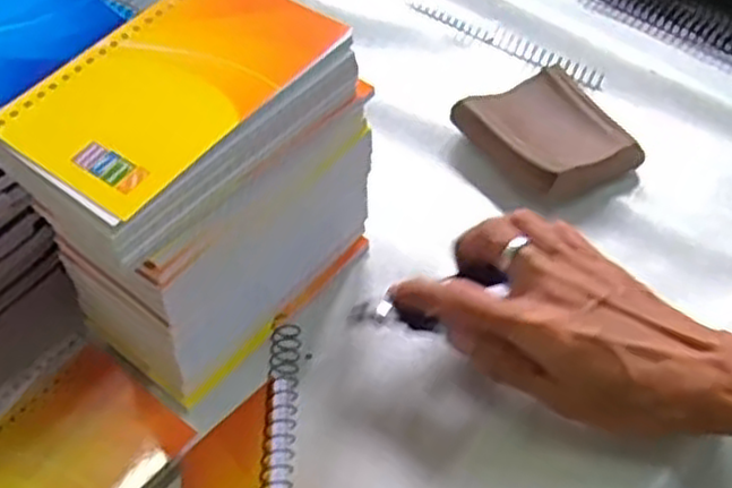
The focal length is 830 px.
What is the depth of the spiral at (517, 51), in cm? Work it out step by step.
Endpoints: (411, 2), (602, 86)
Actual size ≈ 14.1 cm
Size in pixels = sqrt((602 - 411)^2 + (86 - 2)^2) = 209 px
Distance from the camera = focal length * actual size / size in pixels = 830 * 14.1 / 209 = 56.0 cm
